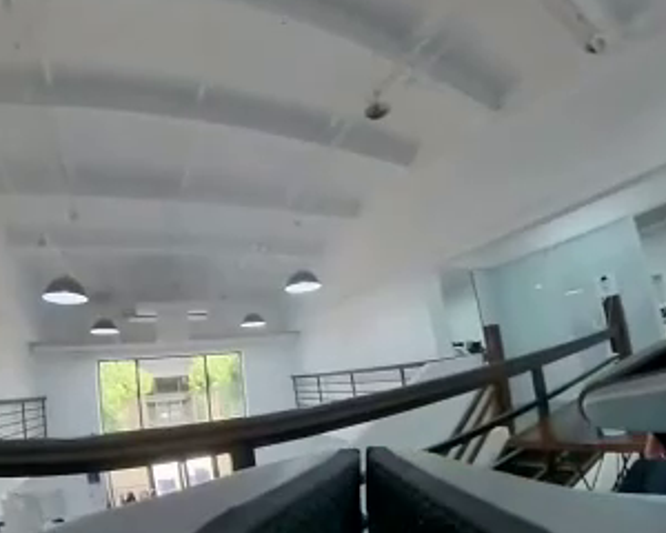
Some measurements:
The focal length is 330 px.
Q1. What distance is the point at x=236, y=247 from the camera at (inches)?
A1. 230.3 in

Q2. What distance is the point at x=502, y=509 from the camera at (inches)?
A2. 2.2 in

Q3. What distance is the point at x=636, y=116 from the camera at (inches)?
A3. 100.1 in

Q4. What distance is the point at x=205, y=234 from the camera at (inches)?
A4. 220.6 in

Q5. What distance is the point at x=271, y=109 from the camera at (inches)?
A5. 150.2 in

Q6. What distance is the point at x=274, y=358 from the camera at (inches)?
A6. 232.2 in

